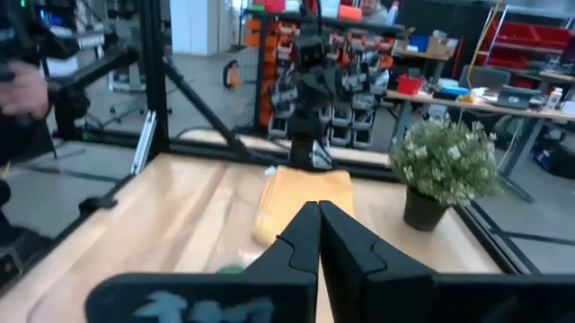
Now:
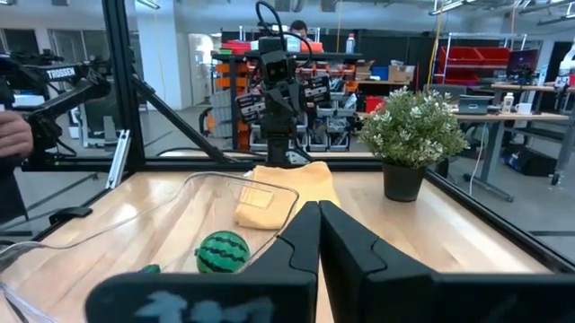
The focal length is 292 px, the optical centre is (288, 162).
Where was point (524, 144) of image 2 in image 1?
[559, 141]
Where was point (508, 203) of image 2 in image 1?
[527, 203]
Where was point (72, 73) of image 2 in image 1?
[101, 40]
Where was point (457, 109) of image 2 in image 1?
[496, 98]
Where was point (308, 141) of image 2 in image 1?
[332, 114]
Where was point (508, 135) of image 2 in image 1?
[545, 130]
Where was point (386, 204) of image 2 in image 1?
[404, 229]
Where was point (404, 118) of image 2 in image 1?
[440, 156]
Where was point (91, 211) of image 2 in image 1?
[116, 202]
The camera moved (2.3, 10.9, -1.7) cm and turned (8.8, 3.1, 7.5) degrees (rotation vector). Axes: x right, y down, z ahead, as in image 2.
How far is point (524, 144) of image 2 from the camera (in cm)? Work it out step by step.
Same point in image 1: (559, 141)
Lens distortion: small
With the camera's turn undone = (559, 141) rotated by (-8.8, -3.1, -7.5) degrees = (527, 153)
Disparity in y = 153 - 144 = 9 px, too small to triangulate
Depth by eye ≈ 345.4 cm
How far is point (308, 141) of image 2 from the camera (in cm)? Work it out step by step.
Same point in image 1: (332, 114)
Lens distortion: small
With the camera's turn undone = (332, 114) rotated by (-8.8, -3.1, -7.5) degrees = (312, 155)
Disparity in y = 155 - 141 = 14 px
Pixels from centre = 155 - 162 = -7 px
Depth = (focal length × move down - pixels from centre × move ahead) / disparity = (292 × 10.9 - (-7) × (-1.7)) / 14 = (3182.8 - 11.9) / 14 = 3170.9 / 14 = 226.5 cm
